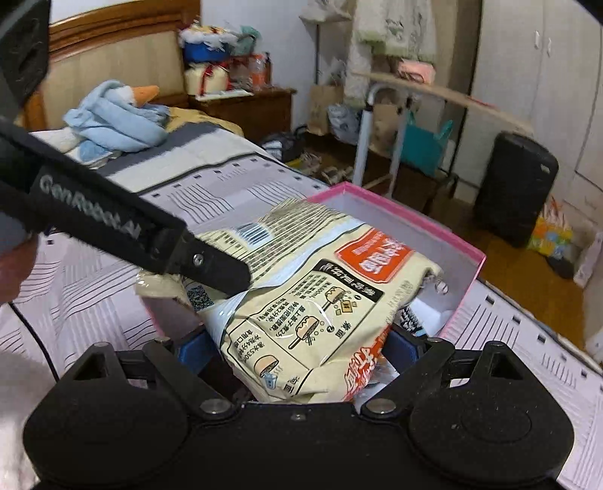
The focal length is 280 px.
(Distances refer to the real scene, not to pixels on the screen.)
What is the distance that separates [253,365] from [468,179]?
166.1cm

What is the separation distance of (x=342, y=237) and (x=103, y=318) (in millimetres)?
322

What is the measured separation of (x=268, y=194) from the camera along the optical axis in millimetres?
526

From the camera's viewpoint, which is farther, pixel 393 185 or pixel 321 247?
pixel 393 185

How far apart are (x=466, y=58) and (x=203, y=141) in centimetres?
141.5

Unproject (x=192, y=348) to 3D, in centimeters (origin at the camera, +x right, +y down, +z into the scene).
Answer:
(-4.1, 3.4, 10.2)

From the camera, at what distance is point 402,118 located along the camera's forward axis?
40.15 inches

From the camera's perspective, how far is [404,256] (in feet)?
0.463

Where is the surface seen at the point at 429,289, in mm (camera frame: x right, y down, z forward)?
(169, 35, 331)

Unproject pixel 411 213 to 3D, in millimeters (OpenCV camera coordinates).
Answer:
(135, -58, 309)

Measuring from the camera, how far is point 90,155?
0.631 m

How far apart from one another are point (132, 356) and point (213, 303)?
4.7 centimetres

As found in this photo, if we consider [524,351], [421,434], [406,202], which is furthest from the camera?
[406,202]

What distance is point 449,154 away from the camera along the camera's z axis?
128.0cm

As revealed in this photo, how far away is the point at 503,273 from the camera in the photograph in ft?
3.325

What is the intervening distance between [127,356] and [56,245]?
0.545 m

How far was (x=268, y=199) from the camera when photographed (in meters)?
0.512

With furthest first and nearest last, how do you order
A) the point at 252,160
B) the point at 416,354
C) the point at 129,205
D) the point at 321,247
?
the point at 252,160 > the point at 321,247 > the point at 416,354 > the point at 129,205

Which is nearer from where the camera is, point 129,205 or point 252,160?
point 129,205

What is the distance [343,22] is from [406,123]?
95.2 cm

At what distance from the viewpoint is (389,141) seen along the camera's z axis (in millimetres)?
1291

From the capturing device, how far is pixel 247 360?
0.353 feet

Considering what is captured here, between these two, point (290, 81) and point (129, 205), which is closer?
point (129, 205)
